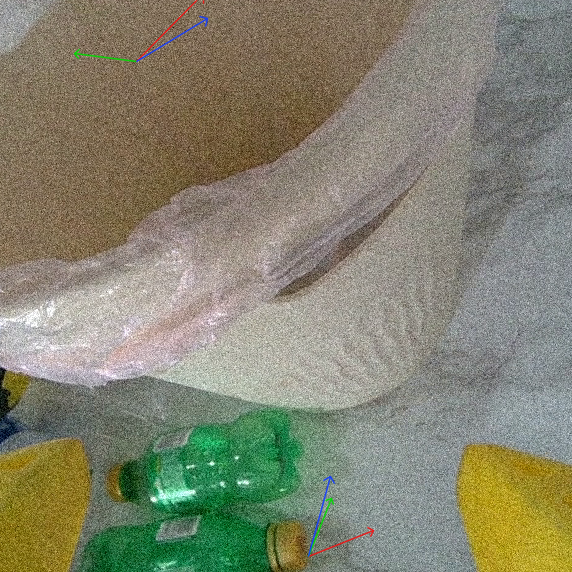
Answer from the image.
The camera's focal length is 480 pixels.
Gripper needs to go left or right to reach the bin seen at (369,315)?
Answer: Right.
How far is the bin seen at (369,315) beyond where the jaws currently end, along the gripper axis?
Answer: 10.4 cm.
